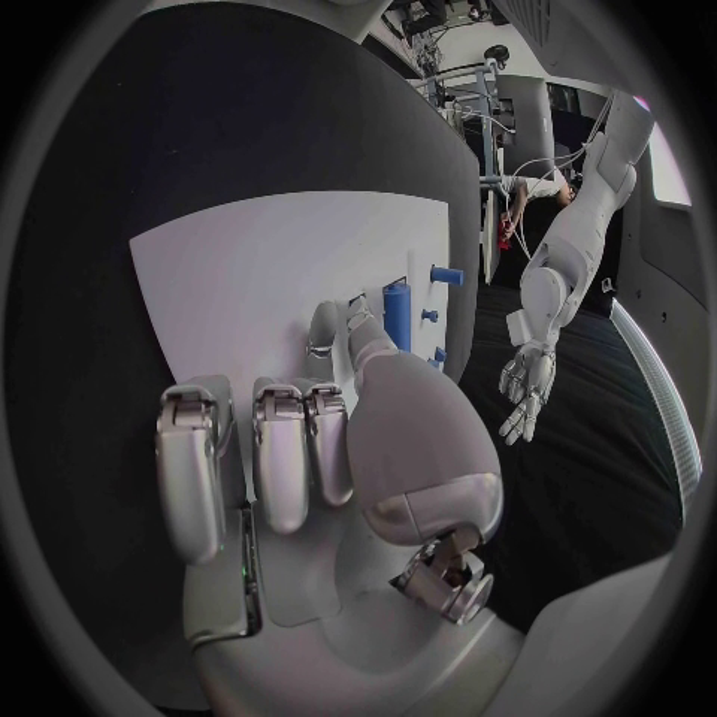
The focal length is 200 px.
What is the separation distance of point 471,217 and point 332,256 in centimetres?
51.0

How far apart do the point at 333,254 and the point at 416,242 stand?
130mm

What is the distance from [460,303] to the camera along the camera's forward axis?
0.46m

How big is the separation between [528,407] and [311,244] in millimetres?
416

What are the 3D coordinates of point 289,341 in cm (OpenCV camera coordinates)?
(-4.1, -0.9, 12.5)

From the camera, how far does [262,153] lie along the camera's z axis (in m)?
0.09

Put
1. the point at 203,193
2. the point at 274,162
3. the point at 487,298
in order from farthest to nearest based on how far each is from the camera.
1. the point at 487,298
2. the point at 274,162
3. the point at 203,193

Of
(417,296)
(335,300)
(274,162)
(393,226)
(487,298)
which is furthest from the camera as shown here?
(487,298)

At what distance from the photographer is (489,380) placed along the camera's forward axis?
112.8 cm

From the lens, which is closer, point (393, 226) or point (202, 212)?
point (202, 212)

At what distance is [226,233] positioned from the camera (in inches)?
3.28

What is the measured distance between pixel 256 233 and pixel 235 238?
0.01 m

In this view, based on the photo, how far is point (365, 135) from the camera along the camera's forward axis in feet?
0.44

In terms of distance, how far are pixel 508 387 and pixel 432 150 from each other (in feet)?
1.25

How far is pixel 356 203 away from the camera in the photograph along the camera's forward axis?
0.14 metres

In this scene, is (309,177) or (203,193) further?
(309,177)

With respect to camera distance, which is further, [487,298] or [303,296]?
[487,298]

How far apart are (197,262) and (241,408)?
6.9cm

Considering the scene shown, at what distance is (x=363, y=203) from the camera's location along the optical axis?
14.8 centimetres

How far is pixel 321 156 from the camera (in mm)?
113

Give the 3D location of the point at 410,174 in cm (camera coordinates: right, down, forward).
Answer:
(6.6, -17.2, 19.3)

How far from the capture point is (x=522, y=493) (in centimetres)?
59.2

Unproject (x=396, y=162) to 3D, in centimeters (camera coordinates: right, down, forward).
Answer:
(4.6, -16.6, 17.2)
